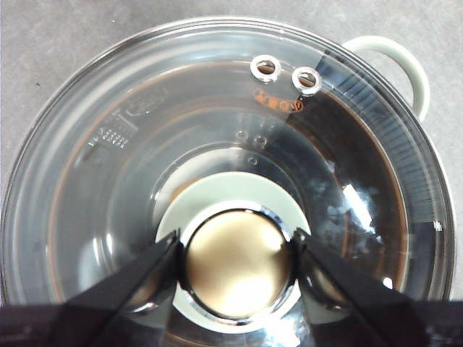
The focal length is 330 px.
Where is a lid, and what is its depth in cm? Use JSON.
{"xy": [193, 100], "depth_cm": 20.8}
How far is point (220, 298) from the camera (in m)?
0.089
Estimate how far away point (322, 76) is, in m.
0.193
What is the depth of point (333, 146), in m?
0.210
